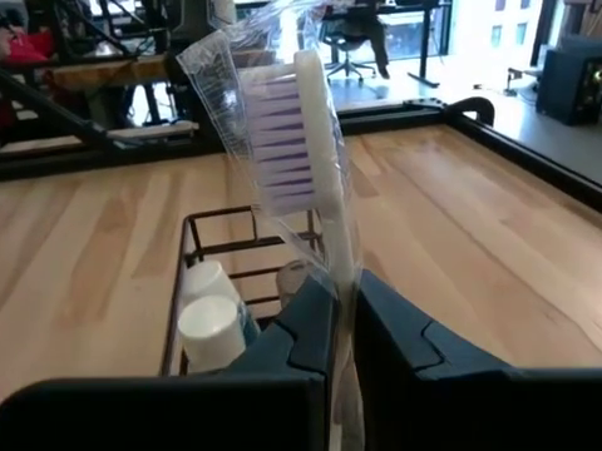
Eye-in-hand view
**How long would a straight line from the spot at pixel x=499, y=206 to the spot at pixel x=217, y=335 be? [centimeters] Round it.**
35 cm

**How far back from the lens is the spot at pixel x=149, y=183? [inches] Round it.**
20 in

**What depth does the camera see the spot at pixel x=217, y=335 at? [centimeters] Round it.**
15 cm

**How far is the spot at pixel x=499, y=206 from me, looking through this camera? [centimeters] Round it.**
41 cm

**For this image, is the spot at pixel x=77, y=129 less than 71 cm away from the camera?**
Yes

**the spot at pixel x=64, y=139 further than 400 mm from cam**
Yes

